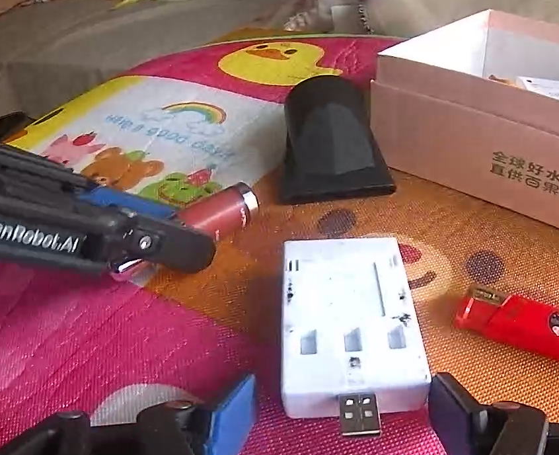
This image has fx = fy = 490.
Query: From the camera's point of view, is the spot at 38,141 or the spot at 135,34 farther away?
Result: The spot at 135,34 is the farther one.
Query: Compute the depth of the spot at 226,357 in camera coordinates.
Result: About 182 millimeters from the camera.
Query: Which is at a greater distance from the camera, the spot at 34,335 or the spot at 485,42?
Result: The farther one is the spot at 485,42.
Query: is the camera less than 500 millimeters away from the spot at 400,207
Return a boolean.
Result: True
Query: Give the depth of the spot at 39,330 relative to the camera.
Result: Looks like 199 millimeters.
